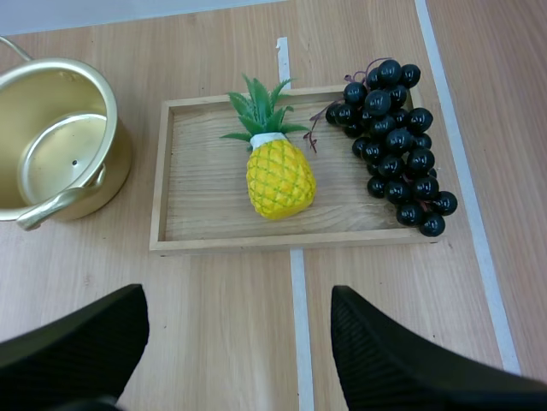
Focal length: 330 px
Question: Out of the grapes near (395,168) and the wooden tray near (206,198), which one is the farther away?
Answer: The wooden tray, it's more distant.

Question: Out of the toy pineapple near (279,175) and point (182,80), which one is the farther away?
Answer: Point (182,80), it's more distant.

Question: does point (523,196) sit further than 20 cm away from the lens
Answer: yep

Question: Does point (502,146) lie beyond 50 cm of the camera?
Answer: nope

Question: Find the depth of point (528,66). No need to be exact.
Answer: 34 cm or so.

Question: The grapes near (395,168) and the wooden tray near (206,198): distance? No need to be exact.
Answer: About 18 cm.

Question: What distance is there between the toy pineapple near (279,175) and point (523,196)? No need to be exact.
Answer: Roughly 23 cm in a straight line.

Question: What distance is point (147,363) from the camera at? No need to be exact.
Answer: Approximately 29 cm.

